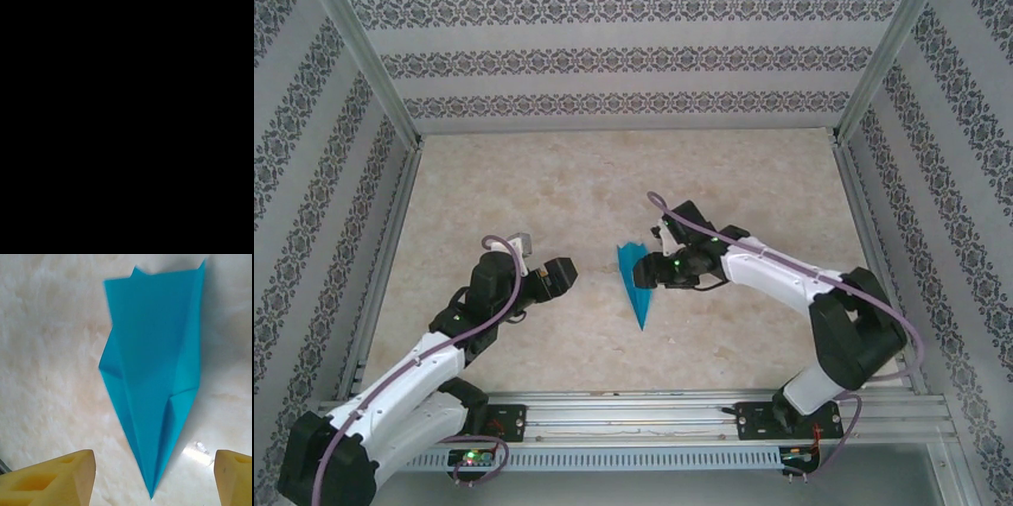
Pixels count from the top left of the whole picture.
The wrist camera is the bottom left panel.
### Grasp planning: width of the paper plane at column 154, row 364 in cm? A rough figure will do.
8 centimetres.

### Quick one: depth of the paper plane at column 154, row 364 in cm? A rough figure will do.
15 centimetres.

